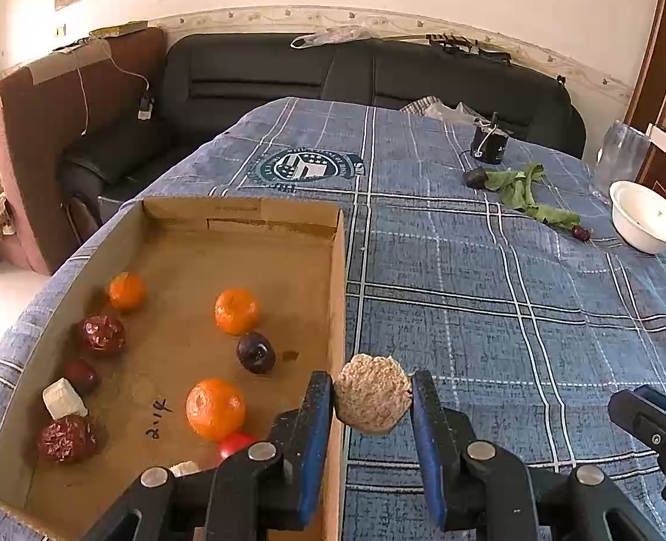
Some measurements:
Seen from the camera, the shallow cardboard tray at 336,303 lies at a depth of 10 in.
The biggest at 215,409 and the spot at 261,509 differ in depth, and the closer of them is the spot at 261,509.
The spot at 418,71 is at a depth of 47 in.
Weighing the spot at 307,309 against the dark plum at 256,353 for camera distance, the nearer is the dark plum at 256,353.
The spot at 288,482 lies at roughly 3 in from the camera.
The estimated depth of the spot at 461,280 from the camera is 12 in.
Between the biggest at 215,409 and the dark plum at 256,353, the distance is 2 in.
